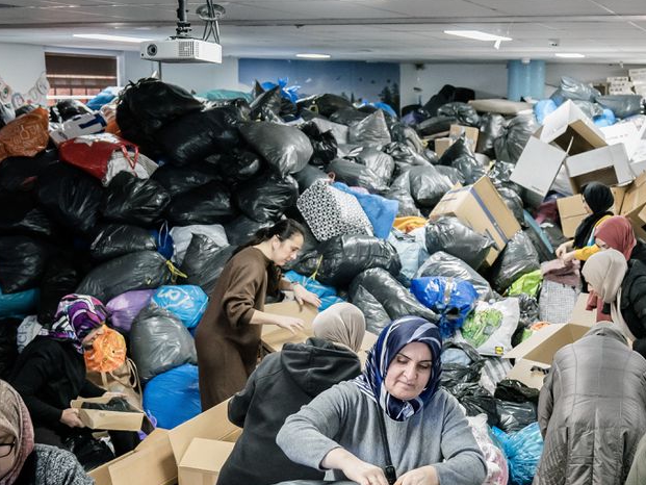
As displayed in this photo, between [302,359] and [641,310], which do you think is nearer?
[302,359]

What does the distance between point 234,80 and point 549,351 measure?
10.1 meters

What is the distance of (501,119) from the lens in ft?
31.1

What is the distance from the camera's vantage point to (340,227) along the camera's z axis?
5.48 meters

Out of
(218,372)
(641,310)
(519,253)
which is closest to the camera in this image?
(641,310)

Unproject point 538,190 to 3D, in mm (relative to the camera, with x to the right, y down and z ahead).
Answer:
(1814, -439, 7498)

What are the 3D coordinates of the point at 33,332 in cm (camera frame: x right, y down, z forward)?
(-146, 47, 487)

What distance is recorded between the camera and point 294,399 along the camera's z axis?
2.54 metres

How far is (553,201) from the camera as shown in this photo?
766 cm

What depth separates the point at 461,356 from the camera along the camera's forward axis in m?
4.53

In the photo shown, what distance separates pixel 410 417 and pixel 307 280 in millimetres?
3294

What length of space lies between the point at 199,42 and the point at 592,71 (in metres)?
8.51

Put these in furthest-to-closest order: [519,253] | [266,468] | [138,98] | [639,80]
[639,80] > [519,253] > [138,98] > [266,468]

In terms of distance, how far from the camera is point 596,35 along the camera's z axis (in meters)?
6.05

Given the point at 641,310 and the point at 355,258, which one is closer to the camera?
the point at 641,310

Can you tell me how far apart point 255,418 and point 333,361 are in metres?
0.27

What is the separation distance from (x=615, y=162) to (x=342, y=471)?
6095mm

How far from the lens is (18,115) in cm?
591

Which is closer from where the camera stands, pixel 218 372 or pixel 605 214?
pixel 218 372

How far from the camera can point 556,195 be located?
780cm

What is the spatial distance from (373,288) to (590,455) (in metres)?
3.00

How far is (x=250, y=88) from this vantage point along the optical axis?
13392mm

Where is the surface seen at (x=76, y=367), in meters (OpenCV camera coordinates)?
(-0.99, 0.51, 3.83)
